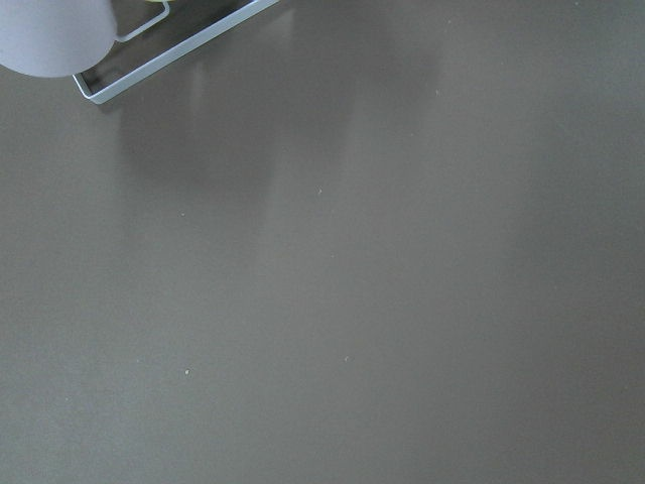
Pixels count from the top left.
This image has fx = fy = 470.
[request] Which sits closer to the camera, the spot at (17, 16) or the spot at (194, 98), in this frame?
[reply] the spot at (17, 16)
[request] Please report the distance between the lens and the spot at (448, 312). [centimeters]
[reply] 34.0 cm
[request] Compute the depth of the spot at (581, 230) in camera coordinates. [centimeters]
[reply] 33.6 cm
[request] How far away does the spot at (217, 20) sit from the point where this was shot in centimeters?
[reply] 34.7 cm
